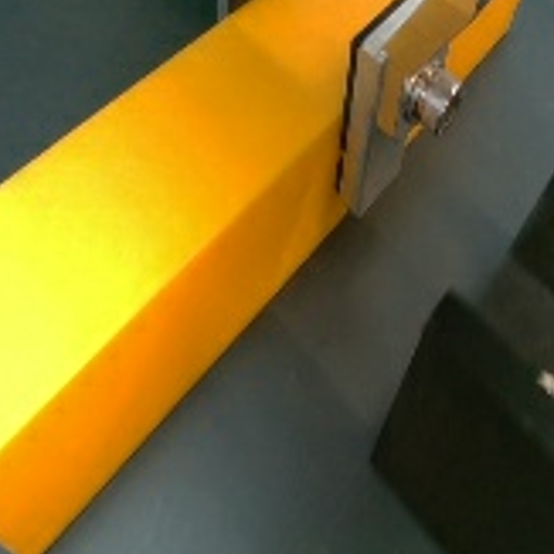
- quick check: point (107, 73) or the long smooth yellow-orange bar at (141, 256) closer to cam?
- Going with the long smooth yellow-orange bar at (141, 256).
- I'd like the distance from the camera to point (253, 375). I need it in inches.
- About 5.2 inches from the camera.
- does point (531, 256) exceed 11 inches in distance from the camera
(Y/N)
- N.
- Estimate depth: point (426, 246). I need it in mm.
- About 152 millimetres.
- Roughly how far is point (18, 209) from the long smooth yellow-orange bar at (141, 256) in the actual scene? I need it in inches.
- About 1.0 inches, straight-line.
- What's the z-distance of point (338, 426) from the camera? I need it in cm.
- Somewhere near 12.8 centimetres.
